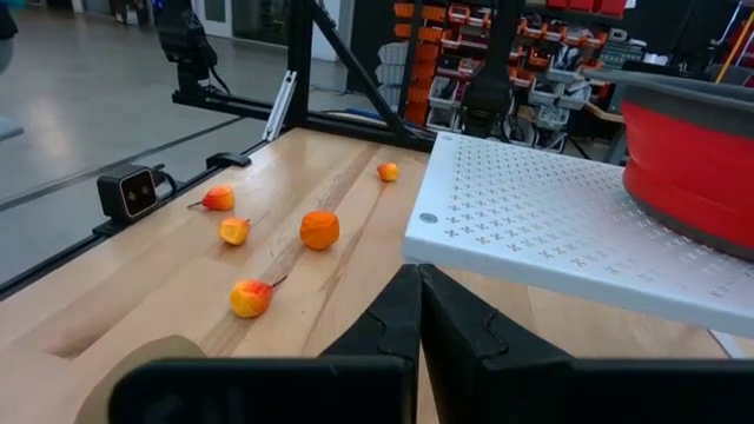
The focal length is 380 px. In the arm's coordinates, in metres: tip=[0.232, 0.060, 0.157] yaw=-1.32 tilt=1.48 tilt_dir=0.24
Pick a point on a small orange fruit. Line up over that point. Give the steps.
Small orange fruit: pixel (321, 225)
Spot straight below the gripper: below the image
Offset right in the image ≈ -0.057 m
Offset up in the image ≈ 0.258 m
Image right, in the arm's axes = (cos(yaw), sin(yaw)) = (cos(-1.32), sin(-1.32)) = (0.248, -0.969)
Image up, in the arm's axes = (-sin(yaw), cos(yaw)) = (0.969, 0.248)
Move = offset right × image right + offset up × image up = -0.057 × (0.248, -0.969) + 0.258 × (0.969, 0.248) = (0.236, 0.119) m
Target = tip + move = (0.232, 0.060) + (0.236, 0.119) = (0.468, 0.179) m
Length of the move = √(0.236² + 0.119²) = 0.264 m
Lined up to begin with (within 0.02 m)? 0.264 ≥ 0.02, so no
